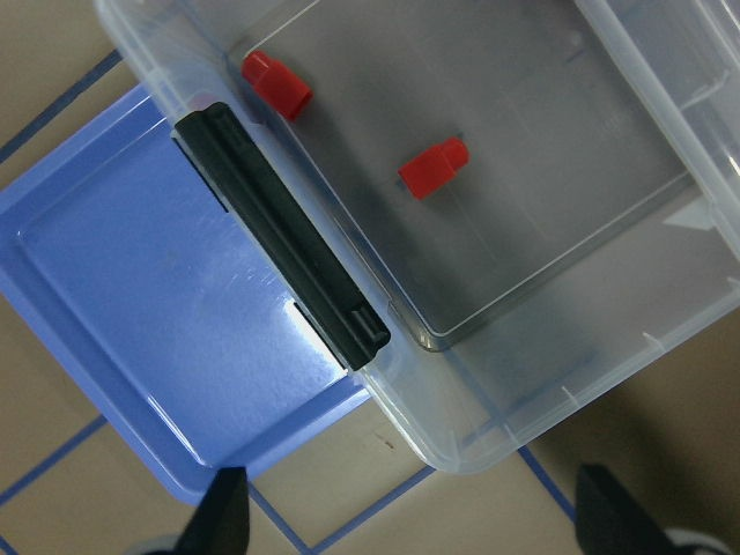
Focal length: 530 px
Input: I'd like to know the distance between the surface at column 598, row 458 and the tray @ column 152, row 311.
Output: about 17.9 in
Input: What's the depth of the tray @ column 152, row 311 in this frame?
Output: about 19.6 in
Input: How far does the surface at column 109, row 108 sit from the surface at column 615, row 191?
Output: about 17.5 in
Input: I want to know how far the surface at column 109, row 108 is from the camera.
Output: about 17.5 in
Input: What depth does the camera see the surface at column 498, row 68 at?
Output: about 18.3 in
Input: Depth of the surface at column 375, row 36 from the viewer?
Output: about 18.1 in
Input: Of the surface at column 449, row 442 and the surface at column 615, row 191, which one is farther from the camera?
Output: the surface at column 615, row 191
